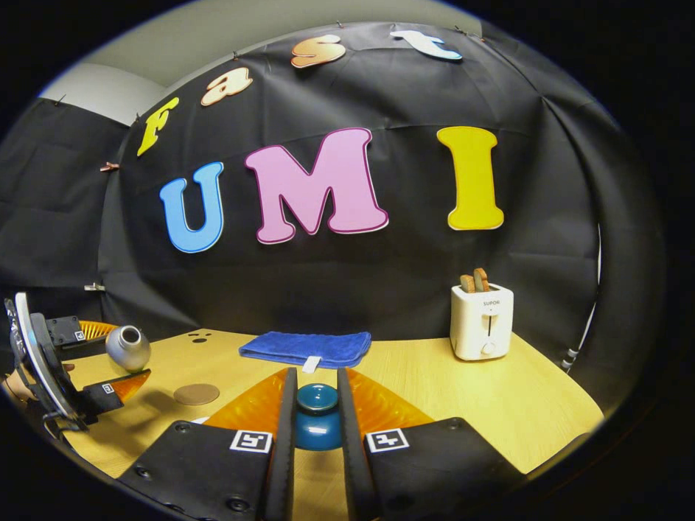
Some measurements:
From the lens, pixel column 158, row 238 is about 29.3 in away.
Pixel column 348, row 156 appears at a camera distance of 23.4 in.
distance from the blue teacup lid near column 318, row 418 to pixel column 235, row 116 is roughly 37.9 in
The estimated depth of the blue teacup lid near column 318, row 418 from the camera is 3.6 in.
